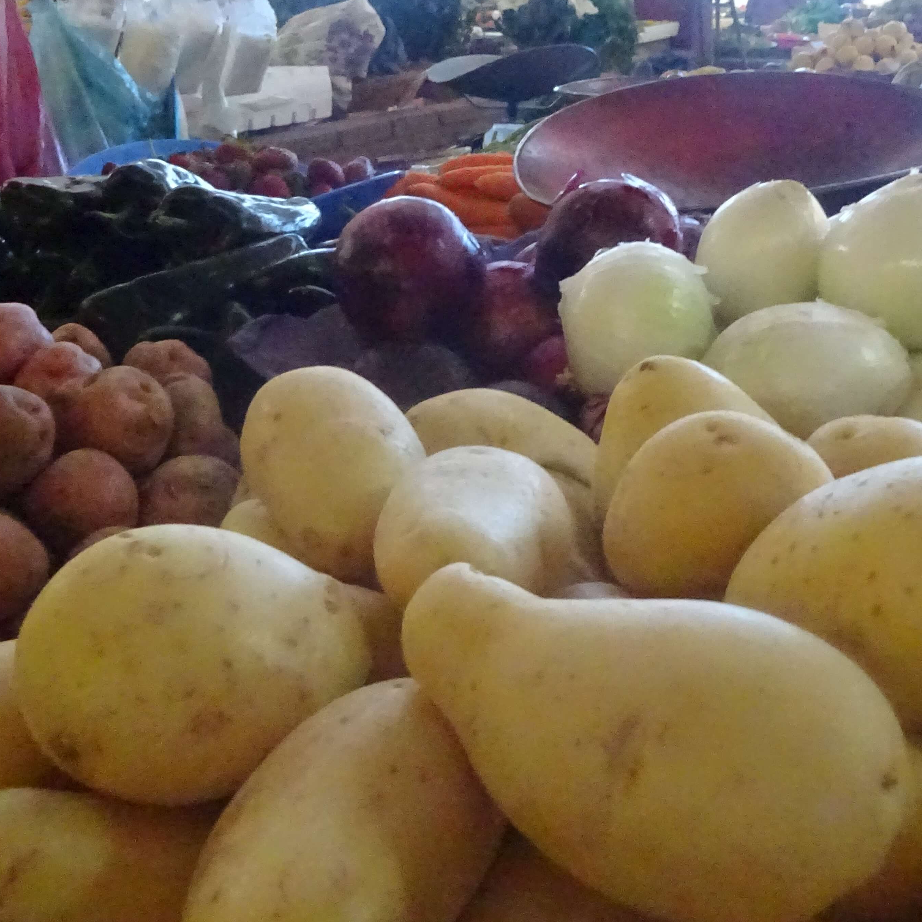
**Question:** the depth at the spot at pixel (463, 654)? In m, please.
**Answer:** Roughly 0.380 metres

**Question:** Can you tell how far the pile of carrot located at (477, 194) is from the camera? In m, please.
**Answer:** Roughly 1.028 metres

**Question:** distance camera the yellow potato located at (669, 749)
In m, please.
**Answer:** Roughly 0.349 metres

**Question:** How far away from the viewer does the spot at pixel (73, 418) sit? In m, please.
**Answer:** Roughly 0.614 metres

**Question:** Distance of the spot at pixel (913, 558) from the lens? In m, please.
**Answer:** Roughly 0.377 metres

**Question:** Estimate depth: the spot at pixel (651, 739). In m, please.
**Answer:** Roughly 0.350 metres

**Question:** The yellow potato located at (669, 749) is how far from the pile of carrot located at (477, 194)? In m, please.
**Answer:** Roughly 0.719 metres

